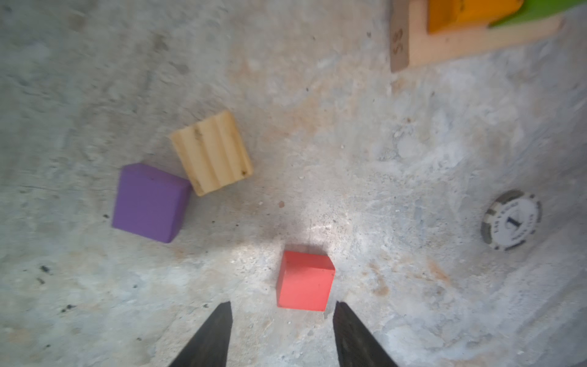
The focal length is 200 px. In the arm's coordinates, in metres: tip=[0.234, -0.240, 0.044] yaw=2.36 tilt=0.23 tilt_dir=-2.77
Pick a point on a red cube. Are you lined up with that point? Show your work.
Red cube: pixel (306, 272)
Going straight down, the gripper lands at: (275, 265)
Offset right in the image ≈ 0.017 m
Offset up in the image ≈ 0.003 m
Image right, in the arm's axes = (cos(yaw), sin(yaw)) = (cos(2.36), sin(2.36)) = (-0.710, 0.704)
Image up, in the arm's axes = (-sin(yaw), cos(yaw)) = (-0.704, -0.710)
Move = offset right * image right + offset up * image up = 0.017 * (-0.710, 0.704) + 0.003 * (-0.704, -0.710) = (-0.014, 0.010) m
Goal = tip + move = (0.234, -0.240) + (-0.014, 0.010) = (0.220, -0.230) m
Distance to move = sqrt((-0.014)^2 + 0.010^2) = 0.017 m
Lined up (within 0.02 m)? 0.017 < 0.02, so yes
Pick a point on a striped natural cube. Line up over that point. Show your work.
Striped natural cube: pixel (208, 146)
Going straight down, the gripper lands at: (275, 265)
Offset right in the image ≈ -0.032 m
Offset up in the image ≈ 0.069 m
Image right, in the arm's axes = (cos(yaw), sin(yaw)) = (cos(2.36), sin(2.36)) = (-0.710, 0.704)
Image up, in the arm's axes = (-sin(yaw), cos(yaw)) = (-0.704, -0.710)
Move = offset right * image right + offset up * image up = -0.032 * (-0.710, 0.704) + 0.069 * (-0.704, -0.710) = (-0.026, -0.072) m
Goal = tip + move = (0.234, -0.240) + (-0.026, -0.072) = (0.208, -0.312) m
Distance to move = sqrt((-0.026)^2 + (-0.072)^2) = 0.077 m
Lined up before the move (within 0.02 m)? 0.077 >= 0.02, so no
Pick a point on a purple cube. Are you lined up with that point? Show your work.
Purple cube: pixel (153, 193)
Going straight down, the gripper lands at: (275, 265)
Offset right in the image ≈ -0.060 m
Offset up in the image ≈ 0.049 m
Image right, in the arm's axes = (cos(yaw), sin(yaw)) = (cos(2.36), sin(2.36)) = (-0.710, 0.704)
Image up, in the arm's axes = (-sin(yaw), cos(yaw)) = (-0.704, -0.710)
Move = offset right * image right + offset up * image up = -0.060 * (-0.710, 0.704) + 0.049 * (-0.704, -0.710) = (0.008, -0.077) m
Goal = tip + move = (0.234, -0.240) + (0.008, -0.077) = (0.242, -0.317) m
Distance to move = sqrt(0.008^2 + (-0.077)^2) = 0.077 m
Lined up (within 0.02 m)? 0.077 >= 0.02, so no
